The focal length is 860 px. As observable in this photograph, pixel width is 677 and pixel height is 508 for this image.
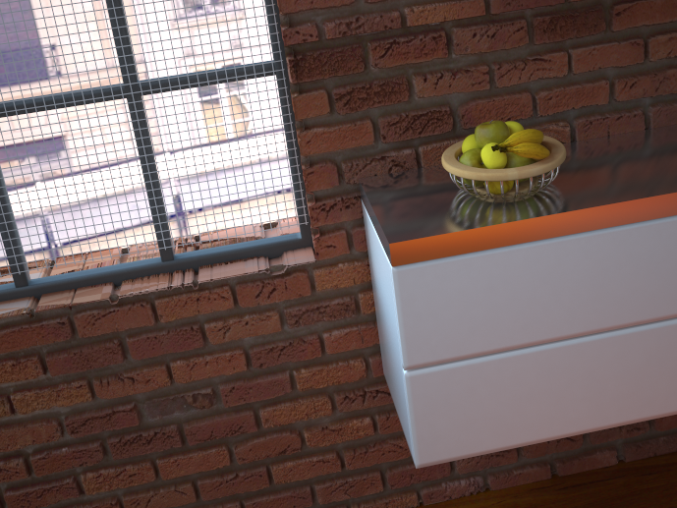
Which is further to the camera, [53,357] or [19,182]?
[19,182]

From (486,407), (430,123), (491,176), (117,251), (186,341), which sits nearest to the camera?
(491,176)

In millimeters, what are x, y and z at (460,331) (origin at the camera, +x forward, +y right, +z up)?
(1593, 222, -139)

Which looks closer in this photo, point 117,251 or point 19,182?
point 117,251

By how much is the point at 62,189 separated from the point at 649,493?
13.6 feet

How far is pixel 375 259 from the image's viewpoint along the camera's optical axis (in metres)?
1.75

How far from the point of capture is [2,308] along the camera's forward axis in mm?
1867

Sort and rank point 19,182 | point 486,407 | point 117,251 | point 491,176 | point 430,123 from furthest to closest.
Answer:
1. point 19,182
2. point 117,251
3. point 430,123
4. point 486,407
5. point 491,176

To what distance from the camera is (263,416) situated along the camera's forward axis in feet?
6.60

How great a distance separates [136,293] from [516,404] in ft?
2.65

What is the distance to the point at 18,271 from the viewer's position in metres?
1.88

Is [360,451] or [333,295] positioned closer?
[333,295]

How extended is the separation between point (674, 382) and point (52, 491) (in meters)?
1.36

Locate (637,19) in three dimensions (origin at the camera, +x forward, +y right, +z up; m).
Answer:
(1.74, 0.62, 0.49)

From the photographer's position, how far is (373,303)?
6.34 feet

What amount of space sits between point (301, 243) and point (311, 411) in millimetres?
391

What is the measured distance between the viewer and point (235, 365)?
1.95 m

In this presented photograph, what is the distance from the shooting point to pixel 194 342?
1912mm

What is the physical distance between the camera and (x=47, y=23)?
4.92 metres

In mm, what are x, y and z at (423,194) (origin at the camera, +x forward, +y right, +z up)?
(1679, 167, 117)

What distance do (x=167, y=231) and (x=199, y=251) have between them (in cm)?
9

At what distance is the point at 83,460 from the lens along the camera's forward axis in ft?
6.54

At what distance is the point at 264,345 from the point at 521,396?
58 cm
